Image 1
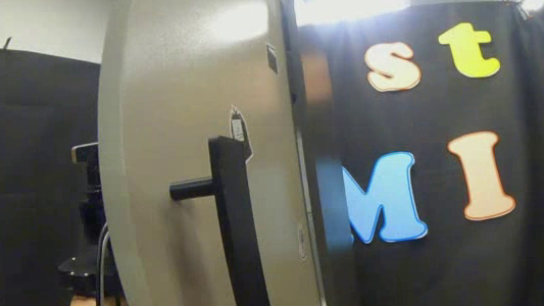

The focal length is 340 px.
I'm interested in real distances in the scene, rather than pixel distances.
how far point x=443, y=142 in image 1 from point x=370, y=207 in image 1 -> About 319 mm
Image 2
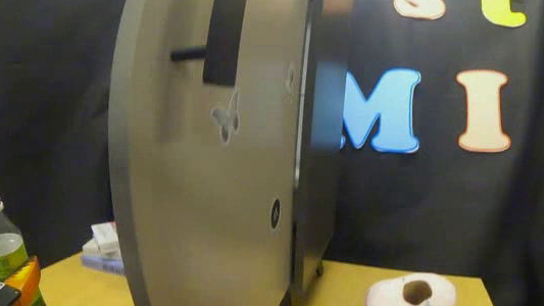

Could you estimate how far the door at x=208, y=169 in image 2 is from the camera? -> About 246 mm
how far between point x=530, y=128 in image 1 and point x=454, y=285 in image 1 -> About 607 mm
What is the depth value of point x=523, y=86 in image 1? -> About 817 mm
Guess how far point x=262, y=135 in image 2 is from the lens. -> About 350 mm
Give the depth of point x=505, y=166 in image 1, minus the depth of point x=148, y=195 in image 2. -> 608 mm
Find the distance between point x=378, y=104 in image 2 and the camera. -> About 928 mm
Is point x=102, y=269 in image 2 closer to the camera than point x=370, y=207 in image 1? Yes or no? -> Yes
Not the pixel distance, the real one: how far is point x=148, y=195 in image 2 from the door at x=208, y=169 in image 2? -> About 73 mm
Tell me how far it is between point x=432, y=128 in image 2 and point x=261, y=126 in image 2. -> About 709 mm
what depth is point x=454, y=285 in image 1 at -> About 754 mm
